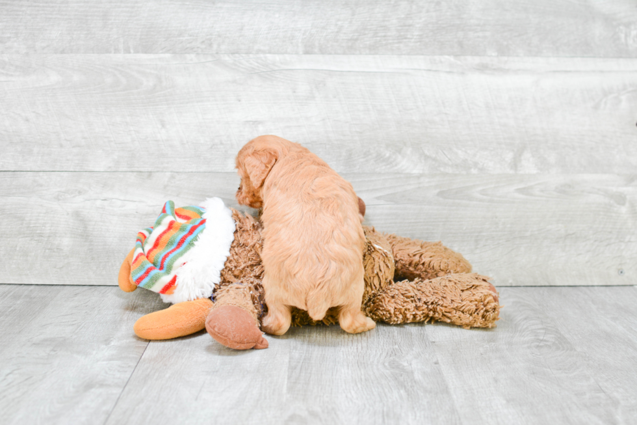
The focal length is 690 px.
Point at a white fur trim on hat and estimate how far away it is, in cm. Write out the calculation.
Location: (205, 255)
Endpoints: (185, 301), (225, 207)
Size in the image = sqrt((225 - 185)^2 + (301 - 207)^2) = 102 px
True size: about 10.7 cm
Distance = focal length * true size / size in the image = 690 * 10.7 / 102 = 72.4 cm
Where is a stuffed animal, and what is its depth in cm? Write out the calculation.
Location: (236, 276)
Endpoints: (121, 268), (496, 291)
Size in the image = sqrt((496 - 121)^2 + (291 - 268)^2) = 376 px
True size: about 39.9 cm
Distance = focal length * true size / size in the image = 690 * 39.9 / 376 = 73.2 cm
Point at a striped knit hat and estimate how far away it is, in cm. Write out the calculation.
Location: (184, 251)
Endpoints: (146, 287), (227, 208)
Size in the image = sqrt((227 - 146)^2 + (287 - 208)^2) = 113 px
True size: about 11.9 cm
Distance = focal length * true size / size in the image = 690 * 11.9 / 113 = 72.7 cm
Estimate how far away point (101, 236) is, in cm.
83.1
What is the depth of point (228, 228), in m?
0.736
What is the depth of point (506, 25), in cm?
80.9
